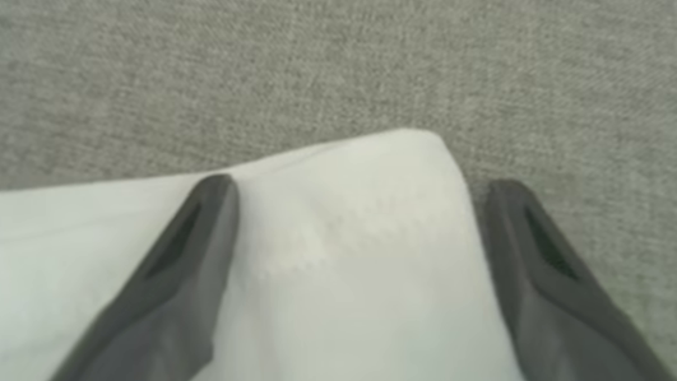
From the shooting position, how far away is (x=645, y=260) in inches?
3.92

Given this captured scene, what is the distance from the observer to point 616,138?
0.11 m

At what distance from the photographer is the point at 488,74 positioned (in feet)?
0.37

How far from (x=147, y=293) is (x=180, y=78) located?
1.82 inches

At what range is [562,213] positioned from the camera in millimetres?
102

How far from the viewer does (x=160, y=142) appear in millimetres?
107

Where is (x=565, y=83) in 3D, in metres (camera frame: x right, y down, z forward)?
(0.041, -0.019, 0.111)

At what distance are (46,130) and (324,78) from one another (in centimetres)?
4.9

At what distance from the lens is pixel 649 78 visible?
0.11 m

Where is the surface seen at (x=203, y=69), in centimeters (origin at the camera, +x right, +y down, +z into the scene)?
(-2.5, -2.2, 11.3)

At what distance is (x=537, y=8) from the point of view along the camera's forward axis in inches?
4.64

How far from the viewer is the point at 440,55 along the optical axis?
114 mm

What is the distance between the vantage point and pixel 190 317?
8.3cm

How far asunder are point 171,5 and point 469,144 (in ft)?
0.20

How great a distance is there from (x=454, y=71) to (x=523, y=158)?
20 mm

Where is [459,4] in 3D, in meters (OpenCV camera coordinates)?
(0.023, -0.036, 0.119)
